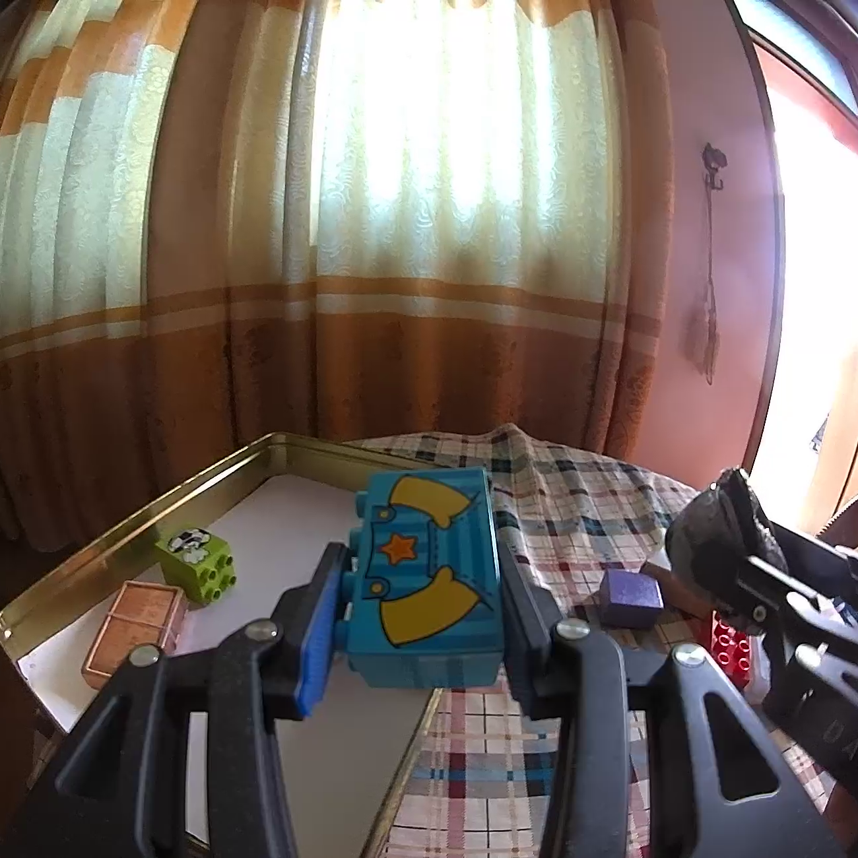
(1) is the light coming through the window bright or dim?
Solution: bright
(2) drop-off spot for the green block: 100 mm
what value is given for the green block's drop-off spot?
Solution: 100 mm
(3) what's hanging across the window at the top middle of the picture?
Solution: curtain
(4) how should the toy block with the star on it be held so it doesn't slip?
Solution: grip it firmly by opposite sides
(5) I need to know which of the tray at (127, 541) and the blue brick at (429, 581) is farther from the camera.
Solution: tray
